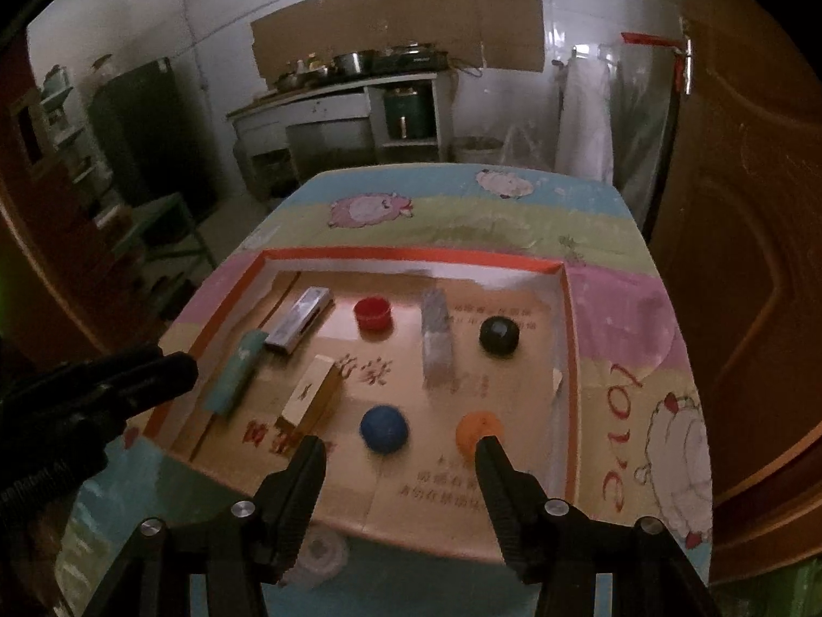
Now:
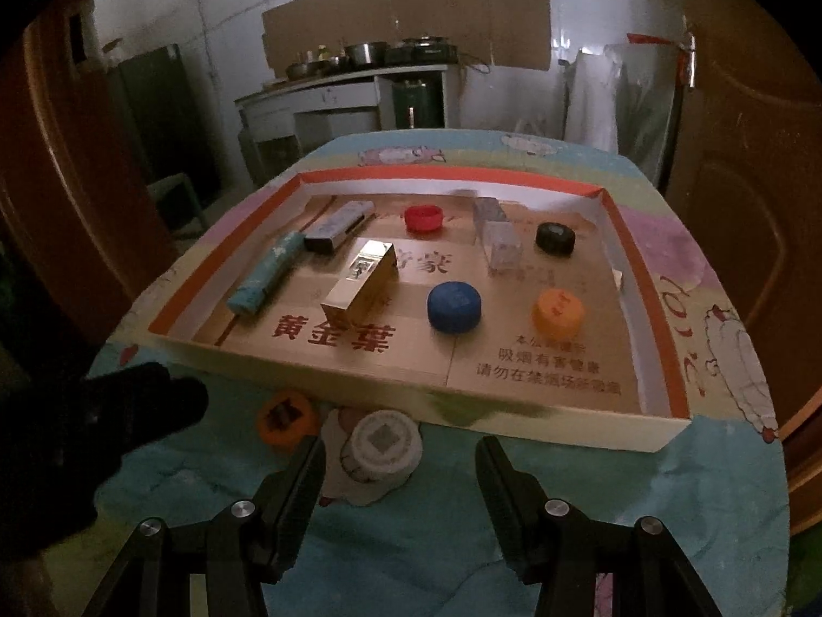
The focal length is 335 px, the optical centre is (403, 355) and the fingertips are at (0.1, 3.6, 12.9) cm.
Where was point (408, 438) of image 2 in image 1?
[334, 551]
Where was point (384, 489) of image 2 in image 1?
[320, 580]
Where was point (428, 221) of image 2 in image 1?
[376, 320]
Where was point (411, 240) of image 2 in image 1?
[359, 342]
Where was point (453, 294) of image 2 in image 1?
[380, 422]
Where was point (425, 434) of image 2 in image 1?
[352, 543]
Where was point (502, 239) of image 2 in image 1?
[434, 355]
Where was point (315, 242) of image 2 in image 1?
[273, 347]
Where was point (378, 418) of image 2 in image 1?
[315, 532]
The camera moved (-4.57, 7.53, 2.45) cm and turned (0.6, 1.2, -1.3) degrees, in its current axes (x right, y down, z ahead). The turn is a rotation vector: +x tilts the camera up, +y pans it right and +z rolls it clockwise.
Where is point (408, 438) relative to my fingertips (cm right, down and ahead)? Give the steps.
Same point in image 1: (334, 551)
Lens distortion: too large to triangulate
Depth ≈ 13.4 cm
Right of the camera = (x - centre x) * depth / focal length = (408 - 403) * 13.4 / 335 = 0.2 cm
Down from the camera = (y - centre y) * depth / focal length = (438 - 355) * 13.4 / 335 = 3.3 cm
From the fingertips = (right, down, depth) - fingertips = (0.2, 3.3, 13.4) - (0.1, 3.6, 12.9) = (0.1, -0.3, 0.5) cm
Is that point where the fingertips would close? maybe
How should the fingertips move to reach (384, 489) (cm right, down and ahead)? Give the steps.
Same point in image 1: (320, 580)
Lens distortion: too large to triangulate
Depth ≈ 13.2 cm
Right of the camera ≈ -0.8 cm
Down from the camera ≈ 5.6 cm
From the fingertips = (right, down, depth) - fingertips = (-0.8, 5.6, 13.2) - (0.1, 3.6, 12.9) = (-0.9, 2.0, 0.3) cm
Is that point where the fingertips would close? no
